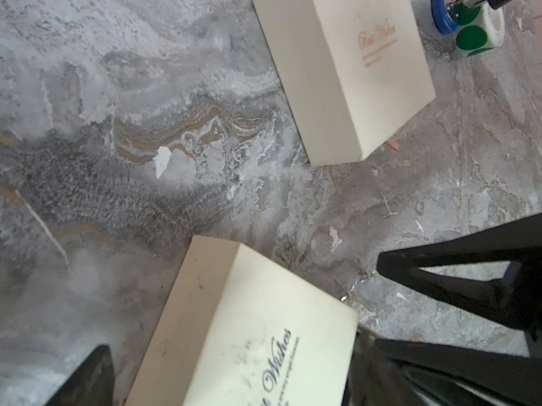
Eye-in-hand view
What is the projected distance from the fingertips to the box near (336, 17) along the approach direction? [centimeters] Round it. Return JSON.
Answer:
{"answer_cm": 11}
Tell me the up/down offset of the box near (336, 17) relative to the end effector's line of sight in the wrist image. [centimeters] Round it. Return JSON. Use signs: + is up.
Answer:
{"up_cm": 7}
